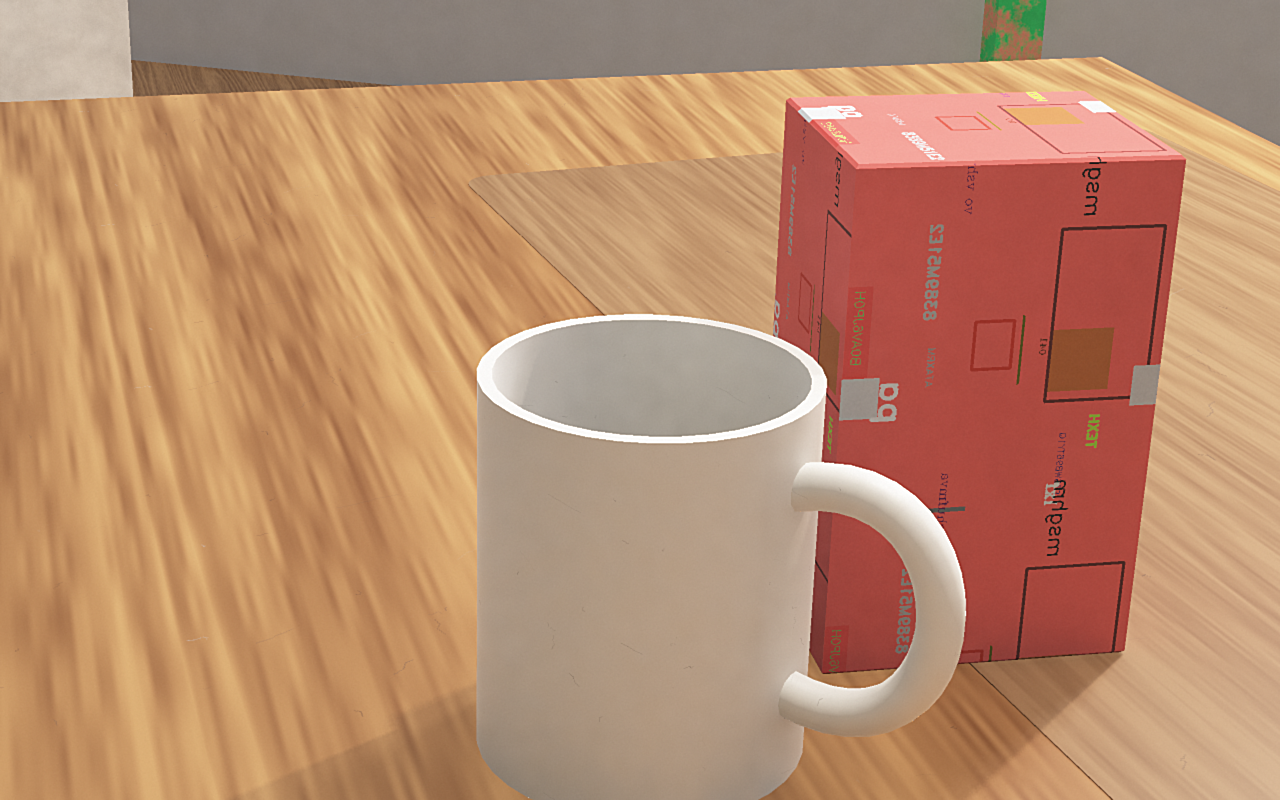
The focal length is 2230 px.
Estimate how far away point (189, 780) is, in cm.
46.8
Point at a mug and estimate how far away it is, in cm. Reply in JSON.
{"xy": [673, 563], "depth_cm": 43.6}
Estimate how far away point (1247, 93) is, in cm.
382.6
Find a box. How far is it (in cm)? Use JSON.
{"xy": [980, 354], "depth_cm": 49.3}
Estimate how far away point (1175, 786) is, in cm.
47.6
